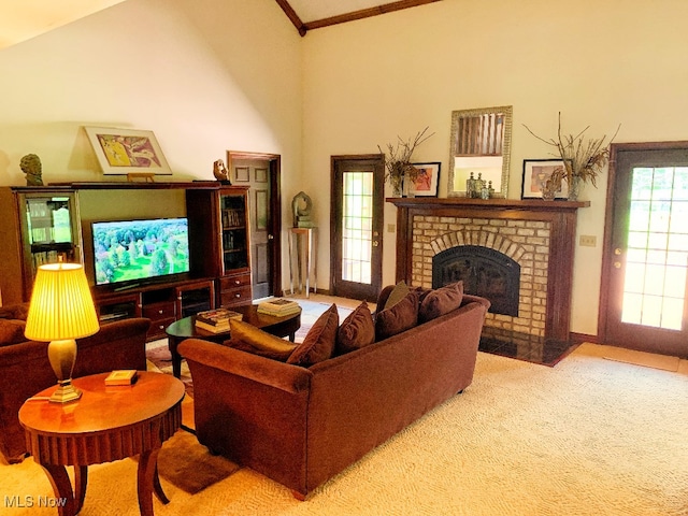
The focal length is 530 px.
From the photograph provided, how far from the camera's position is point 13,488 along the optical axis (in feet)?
9.49

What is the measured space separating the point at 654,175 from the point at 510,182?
1.42 m

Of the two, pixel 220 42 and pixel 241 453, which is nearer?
pixel 241 453

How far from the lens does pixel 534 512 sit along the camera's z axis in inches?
107

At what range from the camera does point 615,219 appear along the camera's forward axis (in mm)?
5398

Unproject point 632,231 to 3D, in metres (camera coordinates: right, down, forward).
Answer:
(2.92, -0.27, 5.33)

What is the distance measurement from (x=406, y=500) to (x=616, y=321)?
3716 millimetres

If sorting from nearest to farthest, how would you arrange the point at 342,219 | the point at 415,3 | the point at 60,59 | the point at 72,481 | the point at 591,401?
the point at 72,481 < the point at 591,401 < the point at 60,59 < the point at 415,3 < the point at 342,219

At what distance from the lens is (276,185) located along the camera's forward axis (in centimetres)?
757

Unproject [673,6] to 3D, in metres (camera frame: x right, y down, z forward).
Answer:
(3.06, -2.33, 4.90)

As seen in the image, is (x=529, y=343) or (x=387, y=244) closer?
(x=529, y=343)

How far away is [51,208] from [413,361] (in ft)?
11.5

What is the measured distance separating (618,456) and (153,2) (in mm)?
6111

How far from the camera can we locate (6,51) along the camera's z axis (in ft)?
15.6

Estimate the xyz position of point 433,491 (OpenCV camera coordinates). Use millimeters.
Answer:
(496, 1291, 2910)

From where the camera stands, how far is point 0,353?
2934 millimetres

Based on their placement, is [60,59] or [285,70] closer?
[60,59]

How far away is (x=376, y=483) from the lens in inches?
117

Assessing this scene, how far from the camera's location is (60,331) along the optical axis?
7.74ft

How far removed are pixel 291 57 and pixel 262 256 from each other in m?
2.89

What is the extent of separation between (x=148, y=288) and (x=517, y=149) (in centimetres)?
428

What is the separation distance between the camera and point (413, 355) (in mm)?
3412

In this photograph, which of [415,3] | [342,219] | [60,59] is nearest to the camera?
[60,59]
